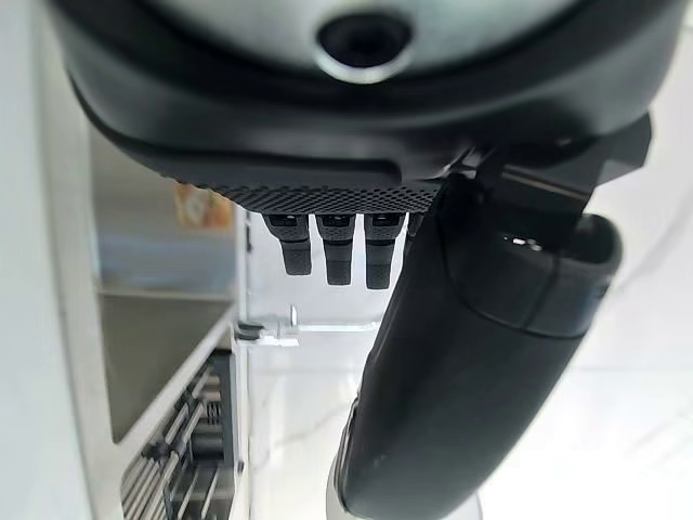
**The surface at (225, 489) or the surface at (248, 177), farther from camera?**
The surface at (225, 489), it's more distant.

**The surface at (668, 308) or the surface at (55, 68), farther from camera?**
The surface at (668, 308), it's more distant.

**The surface at (655, 167) or the surface at (668, 488), farther from camera?**
The surface at (668, 488), it's more distant.

**How much distance separates the camera from the surface at (440, 63)? Round it.**
About 4 centimeters.

**Estimate the true distance between the surface at (440, 63) and the surface at (655, 167). Round it.**
It comes to 80 centimeters.

